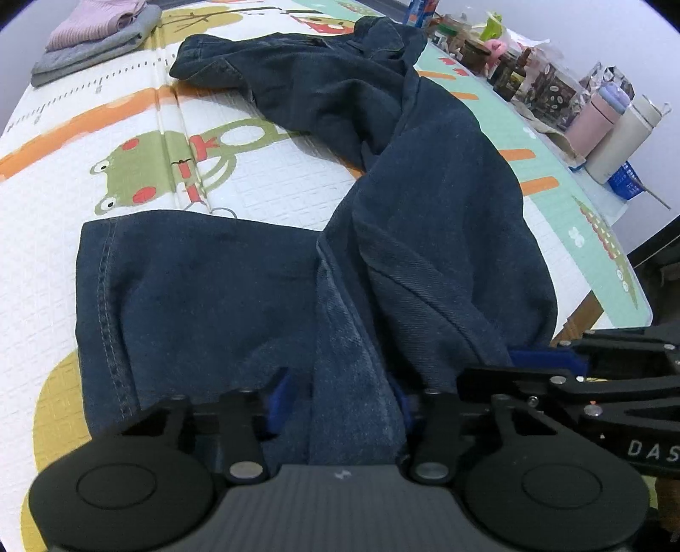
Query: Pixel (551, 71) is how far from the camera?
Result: 43.6 cm
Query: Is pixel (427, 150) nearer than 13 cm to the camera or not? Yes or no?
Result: no
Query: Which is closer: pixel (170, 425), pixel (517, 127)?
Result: pixel (170, 425)
